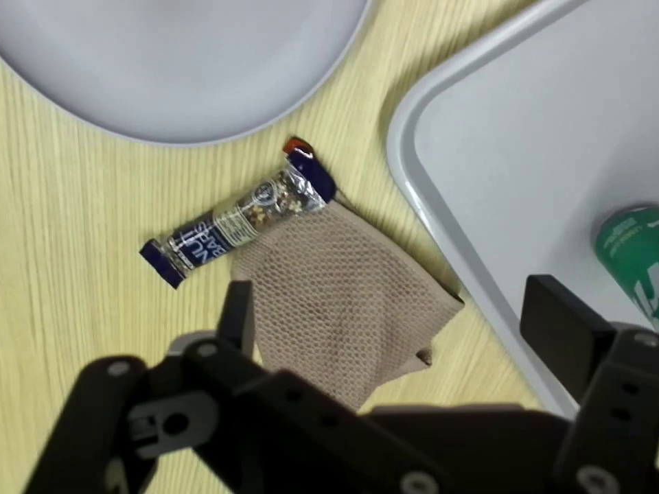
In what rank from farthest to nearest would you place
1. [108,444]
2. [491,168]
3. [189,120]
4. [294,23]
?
[491,168] → [189,120] → [294,23] → [108,444]

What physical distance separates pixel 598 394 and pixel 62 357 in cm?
49.1

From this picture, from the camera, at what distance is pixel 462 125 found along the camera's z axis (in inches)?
13.58

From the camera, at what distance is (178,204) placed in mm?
380

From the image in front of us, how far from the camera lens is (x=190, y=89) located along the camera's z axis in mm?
329

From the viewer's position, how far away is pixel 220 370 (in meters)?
0.104

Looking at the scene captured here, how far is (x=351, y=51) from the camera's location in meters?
0.322

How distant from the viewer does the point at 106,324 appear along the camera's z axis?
1.460 feet

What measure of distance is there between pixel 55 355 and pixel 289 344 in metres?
0.242

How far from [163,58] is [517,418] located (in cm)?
30.8

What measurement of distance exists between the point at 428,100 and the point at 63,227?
0.297 m

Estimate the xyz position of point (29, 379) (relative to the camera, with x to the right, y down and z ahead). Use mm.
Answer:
(-301, 133, 484)

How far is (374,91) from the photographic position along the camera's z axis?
1.102 ft

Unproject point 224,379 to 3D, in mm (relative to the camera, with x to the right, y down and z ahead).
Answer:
(-21, 27, 100)

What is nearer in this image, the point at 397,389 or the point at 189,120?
the point at 189,120

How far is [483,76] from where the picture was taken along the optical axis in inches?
12.93

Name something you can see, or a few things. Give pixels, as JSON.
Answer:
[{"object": "slim navy-and-clear plastic-wrapped bar", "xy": [234, 226]}]

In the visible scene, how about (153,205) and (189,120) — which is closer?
(189,120)
